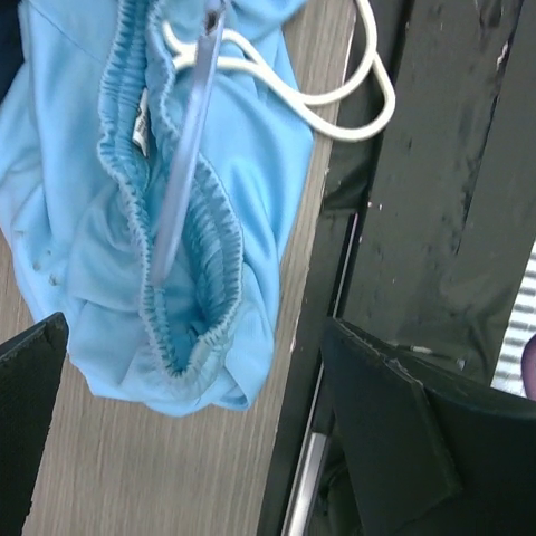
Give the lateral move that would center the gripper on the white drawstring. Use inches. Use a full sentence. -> Seen from the wrist camera, the white drawstring is offset from the fingertips by 2.3 in right.
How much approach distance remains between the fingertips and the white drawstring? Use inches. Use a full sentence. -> The remaining forward travel before the fingers are even with the white drawstring is 6.4 in.
